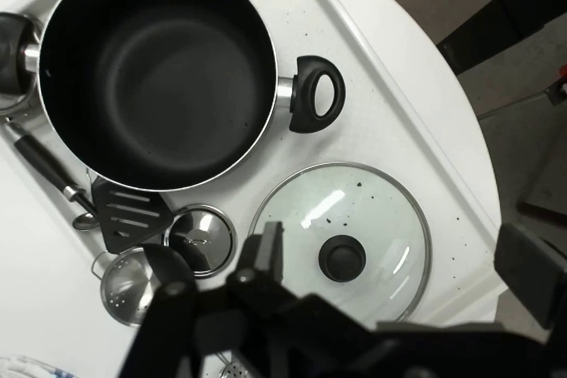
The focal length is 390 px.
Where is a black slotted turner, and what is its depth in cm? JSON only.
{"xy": [135, 214], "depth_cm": 49.8}
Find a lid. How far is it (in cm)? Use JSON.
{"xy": [348, 212], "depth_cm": 53.8}
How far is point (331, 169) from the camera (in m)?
0.534
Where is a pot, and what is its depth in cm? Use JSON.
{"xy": [163, 89], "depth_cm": 51.5}
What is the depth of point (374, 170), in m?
0.535
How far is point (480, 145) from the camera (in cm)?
53.5
